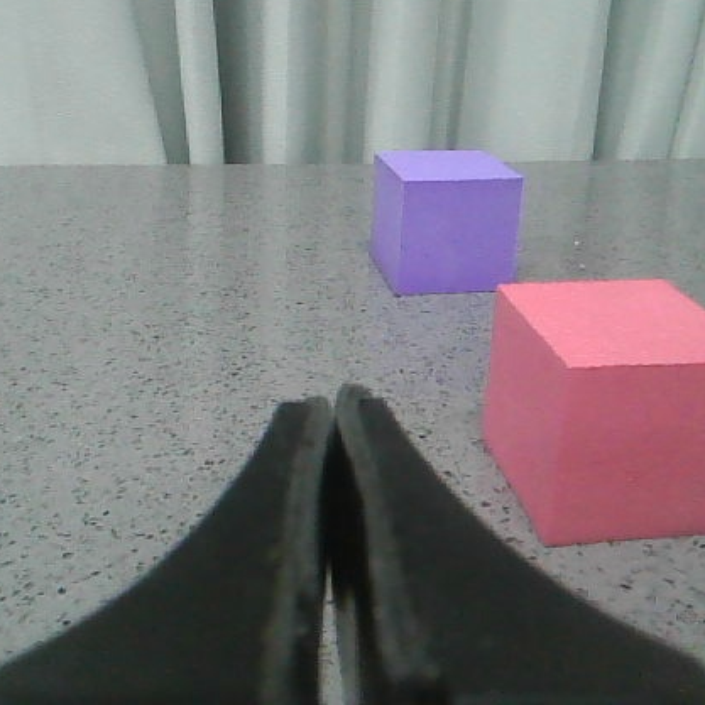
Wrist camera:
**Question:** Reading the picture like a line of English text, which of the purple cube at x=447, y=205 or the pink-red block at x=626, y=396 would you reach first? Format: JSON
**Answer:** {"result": "the purple cube"}

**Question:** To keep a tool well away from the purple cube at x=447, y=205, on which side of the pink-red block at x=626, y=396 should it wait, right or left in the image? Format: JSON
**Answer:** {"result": "right"}

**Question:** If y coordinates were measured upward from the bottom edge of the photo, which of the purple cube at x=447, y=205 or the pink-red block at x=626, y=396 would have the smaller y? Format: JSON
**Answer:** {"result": "the pink-red block"}

